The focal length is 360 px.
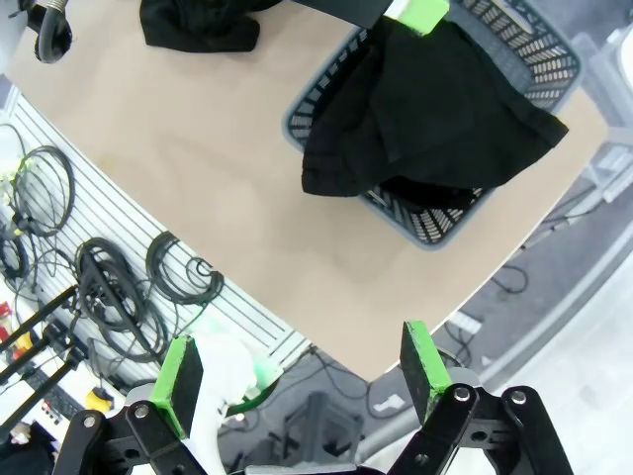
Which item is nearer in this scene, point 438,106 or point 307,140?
point 438,106

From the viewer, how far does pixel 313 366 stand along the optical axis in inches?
68.02

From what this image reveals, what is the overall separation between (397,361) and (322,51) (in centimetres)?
49.6

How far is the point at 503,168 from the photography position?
0.328 meters

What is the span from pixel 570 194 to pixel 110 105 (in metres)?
1.636

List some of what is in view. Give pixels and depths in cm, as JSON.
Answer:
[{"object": "draped bottoms", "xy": [425, 109], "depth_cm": 29.4}, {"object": "basket", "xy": [554, 59], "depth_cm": 33.4}]

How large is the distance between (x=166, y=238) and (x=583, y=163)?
2.576 feet

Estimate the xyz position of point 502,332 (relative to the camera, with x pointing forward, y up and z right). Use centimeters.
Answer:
(150.9, -41.3, 87.9)

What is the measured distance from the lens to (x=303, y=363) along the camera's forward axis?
1.734 meters

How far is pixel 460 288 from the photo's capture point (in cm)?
52.1

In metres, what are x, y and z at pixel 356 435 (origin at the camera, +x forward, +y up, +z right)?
(1.741, -1.028, 0.215)

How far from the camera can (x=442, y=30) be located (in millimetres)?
323

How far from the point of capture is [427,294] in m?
0.532

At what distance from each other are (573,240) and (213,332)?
1512mm

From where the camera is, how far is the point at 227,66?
18.31 inches

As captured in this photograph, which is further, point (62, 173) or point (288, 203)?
point (62, 173)

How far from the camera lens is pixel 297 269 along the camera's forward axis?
54.8 cm
